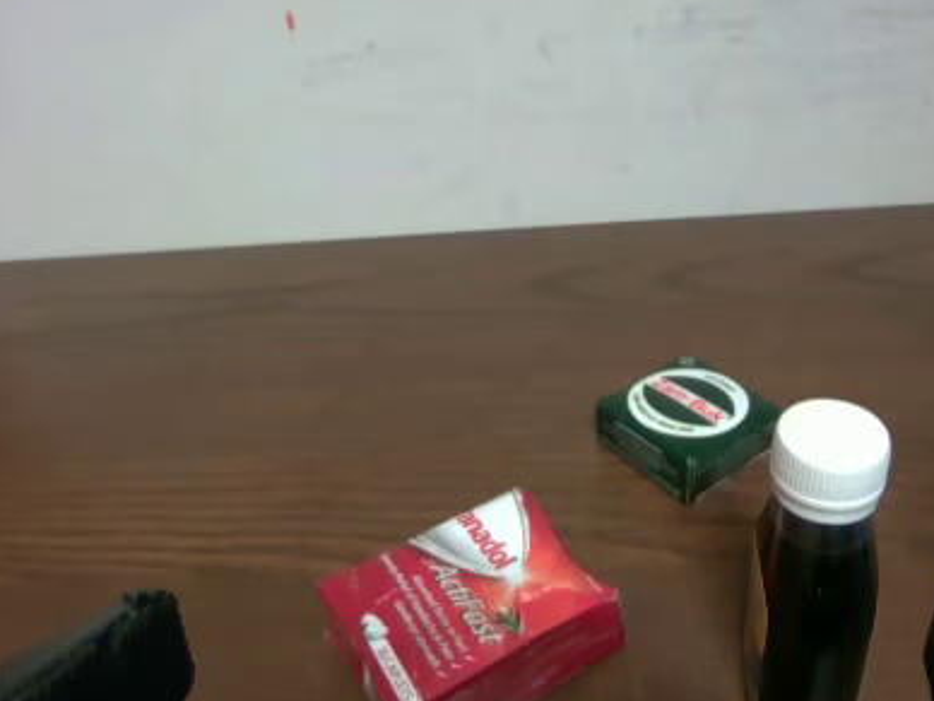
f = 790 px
(1) Is the red box seen at (470, 615) left or right of the robot hand?
Solution: Should be left.
(2) Where does the green box seen at (684, 422) sit, left or right, with respect to the gripper?
Solution: That's right.
(3) Could you estimate how far the small dark bottle is from the fingertips of the gripper?
Solution: Close to 0.147 meters.
(4) Lateral offset, tool tip to the white ribbed cap?
Solution: Something like 0.078 meters to the right.
(5) Distance the end effector must still advance to draw level with the green box seen at (684, 422)?
Solution: It's 0.235 meters.
